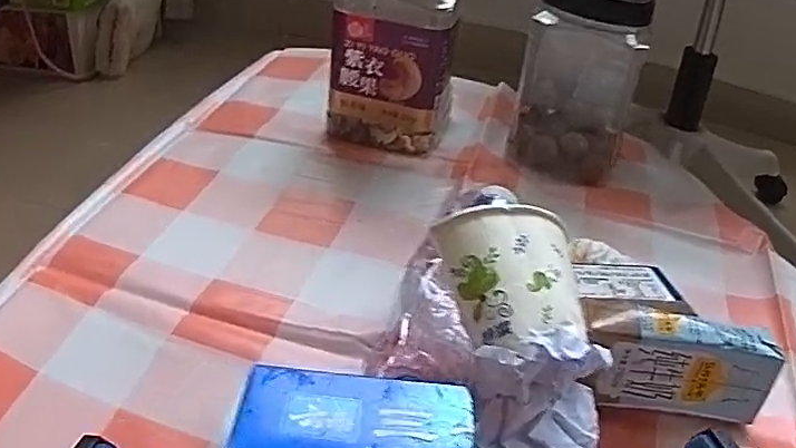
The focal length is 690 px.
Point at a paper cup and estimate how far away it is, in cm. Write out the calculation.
Pixel: (506, 265)
Opposite edges: (448, 287), (570, 263)
Size in pixels = sqrt((570 - 448)**2 + (287 - 263)**2) = 124 px
Actual size ~ 6.3 cm
Distance = focal length * actual size / size in pixels = 690 * 6.3 / 124 = 35.1 cm
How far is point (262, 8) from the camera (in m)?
1.438
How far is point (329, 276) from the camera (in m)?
0.431
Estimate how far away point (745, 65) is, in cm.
128.4
